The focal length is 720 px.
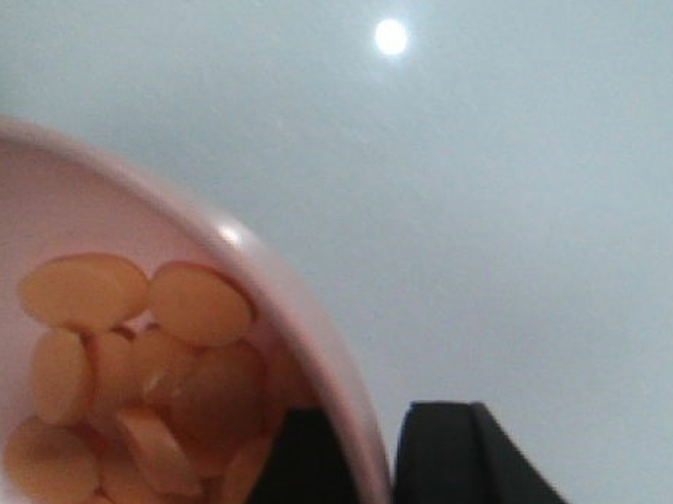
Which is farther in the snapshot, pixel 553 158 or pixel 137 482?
pixel 553 158

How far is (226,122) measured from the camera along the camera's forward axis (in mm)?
262

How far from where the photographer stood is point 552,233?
23.7cm

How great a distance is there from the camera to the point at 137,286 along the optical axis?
0.146 m

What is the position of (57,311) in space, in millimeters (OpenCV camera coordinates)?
(-56, 12, 150)

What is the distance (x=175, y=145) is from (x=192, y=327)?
0.435ft

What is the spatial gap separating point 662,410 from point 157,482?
15.3 cm

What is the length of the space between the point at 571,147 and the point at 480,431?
0.526 ft

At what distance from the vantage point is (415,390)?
9.05 inches

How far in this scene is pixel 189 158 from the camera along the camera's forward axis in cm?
26.1

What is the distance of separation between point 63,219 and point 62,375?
0.037m

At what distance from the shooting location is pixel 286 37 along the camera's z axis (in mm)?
265

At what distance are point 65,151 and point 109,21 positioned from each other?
17.1cm

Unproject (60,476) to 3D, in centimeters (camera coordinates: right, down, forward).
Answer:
(-5.9, 4.9, 15.9)

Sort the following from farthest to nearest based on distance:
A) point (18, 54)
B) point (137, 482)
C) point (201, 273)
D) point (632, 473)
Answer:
point (18, 54) → point (632, 473) → point (137, 482) → point (201, 273)

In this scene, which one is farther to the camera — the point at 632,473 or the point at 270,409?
the point at 632,473

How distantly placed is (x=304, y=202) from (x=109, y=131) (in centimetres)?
7.7

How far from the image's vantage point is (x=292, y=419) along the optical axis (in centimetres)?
11.2

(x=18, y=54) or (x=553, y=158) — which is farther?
(x=18, y=54)

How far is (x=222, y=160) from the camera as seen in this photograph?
10.20 inches

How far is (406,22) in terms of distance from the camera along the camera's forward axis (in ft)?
0.852

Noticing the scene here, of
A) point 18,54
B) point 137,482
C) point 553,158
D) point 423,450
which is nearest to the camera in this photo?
point 423,450

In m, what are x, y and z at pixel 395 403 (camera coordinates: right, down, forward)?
(0.019, 0.049, 0.229)
